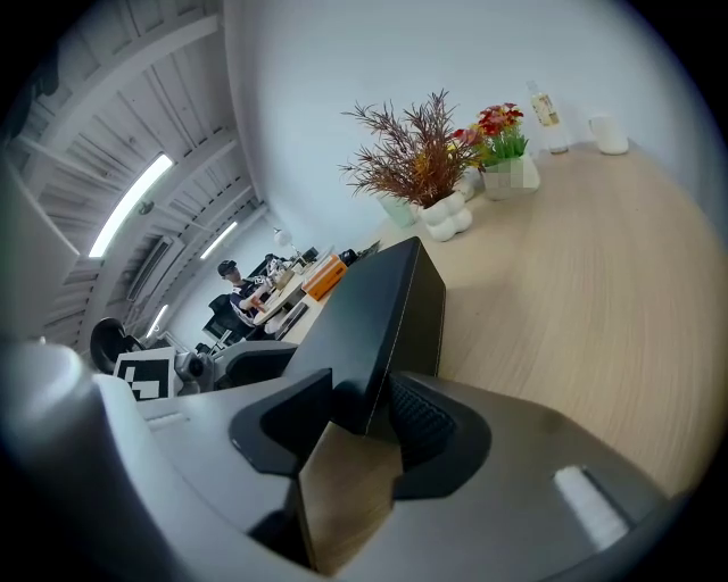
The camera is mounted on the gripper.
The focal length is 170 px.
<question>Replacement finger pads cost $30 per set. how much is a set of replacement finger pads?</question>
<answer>A set costs $30.</answer>
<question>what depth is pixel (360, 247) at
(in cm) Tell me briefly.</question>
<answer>70.0 centimetres.</answer>
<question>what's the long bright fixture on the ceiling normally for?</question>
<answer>It's for lighting the room.</answer>
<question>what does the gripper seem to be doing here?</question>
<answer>Gripping a dark box</answer>
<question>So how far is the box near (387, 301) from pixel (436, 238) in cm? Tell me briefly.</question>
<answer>Approximately 27.1 centimetres.</answer>
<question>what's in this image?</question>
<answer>A wide-angle view from a gripper at a wooden table, with potted plants and a bottle near the wall and a person sitting at a desk in the background.</answer>
